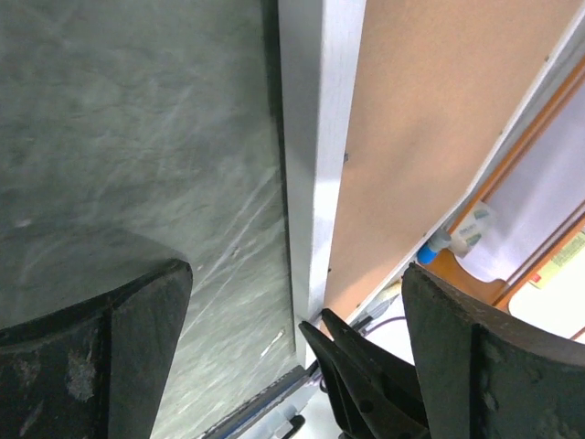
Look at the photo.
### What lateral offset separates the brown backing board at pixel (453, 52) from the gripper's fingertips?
Right: 82 millimetres

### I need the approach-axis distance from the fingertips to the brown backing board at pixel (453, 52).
121 millimetres

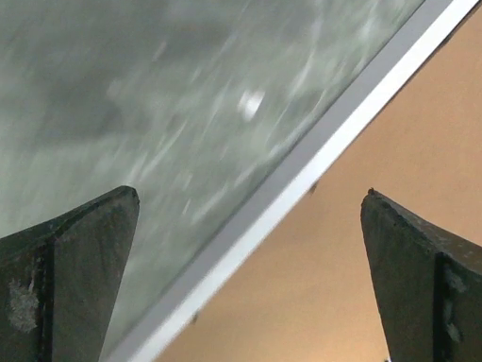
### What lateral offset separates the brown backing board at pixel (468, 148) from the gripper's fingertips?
Right: 160 millimetres

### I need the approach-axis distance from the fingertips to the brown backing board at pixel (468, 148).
112 millimetres

